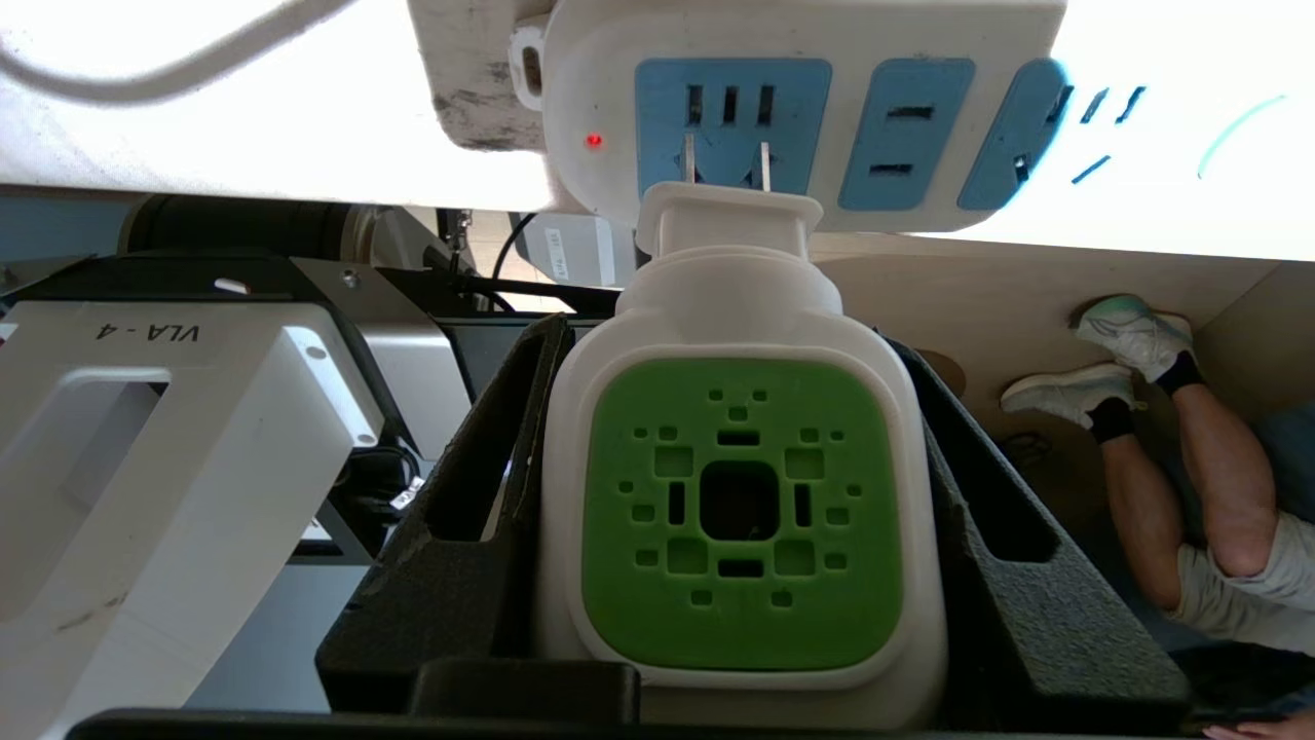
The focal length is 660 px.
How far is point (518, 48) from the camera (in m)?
0.15
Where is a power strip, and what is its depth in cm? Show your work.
Location: (587, 63)
Endpoints: (542, 116), (1065, 116)
Span in pixels = 1065 - 542 = 523 px
Physical span: about 11.2 cm
Distance = focal length * physical span / span in pixels = 660 * 11.2 / 523 = 14.1 cm
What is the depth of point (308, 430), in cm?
41.8
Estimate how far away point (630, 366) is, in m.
0.09
